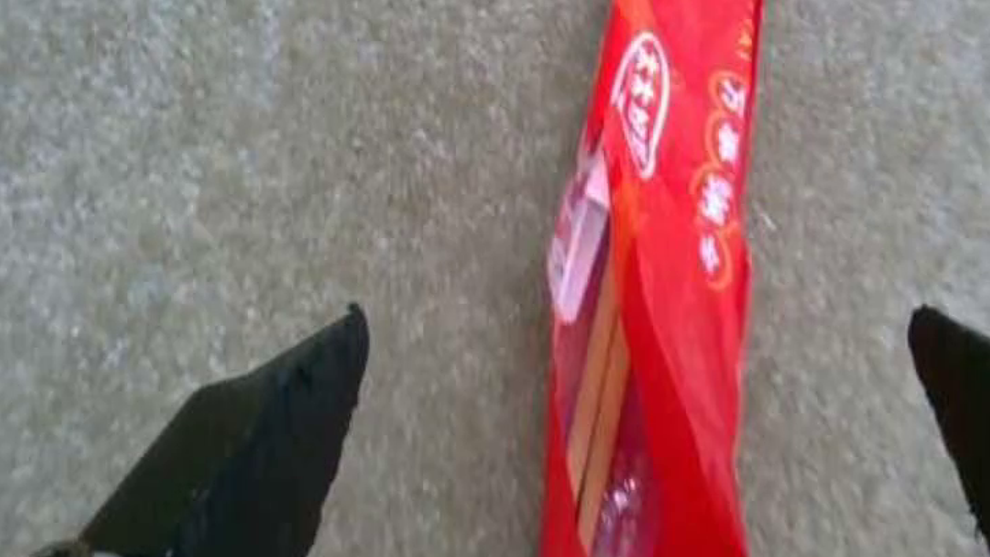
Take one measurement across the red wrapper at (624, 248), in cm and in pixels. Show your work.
True size ≈ 5.7 cm
Opposite edges: (551, 242), (748, 260)
Apparent size = √((748 − 551)² + (260 − 242)²) = 198 px
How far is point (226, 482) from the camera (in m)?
0.078
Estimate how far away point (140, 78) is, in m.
0.198
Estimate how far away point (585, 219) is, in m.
0.182
